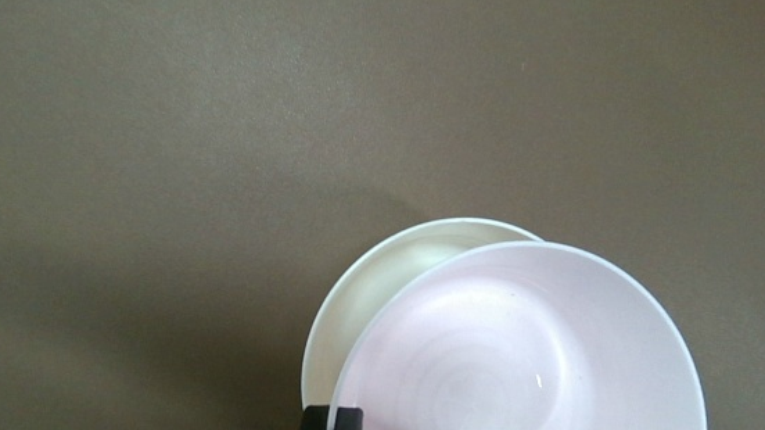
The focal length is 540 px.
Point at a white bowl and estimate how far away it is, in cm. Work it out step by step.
Pixel: (415, 250)
Edge pixels: (302, 363), (484, 219)
Span in pixels = √((484 - 302)² + (363 - 219)²) = 232 px
Real span ≈ 9.8 cm
Depth = focal length × real span / span in pixels = 540 × 9.8 / 232 = 22.8 cm
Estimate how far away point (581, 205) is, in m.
0.242
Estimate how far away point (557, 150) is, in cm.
23.9
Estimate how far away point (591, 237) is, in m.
0.244
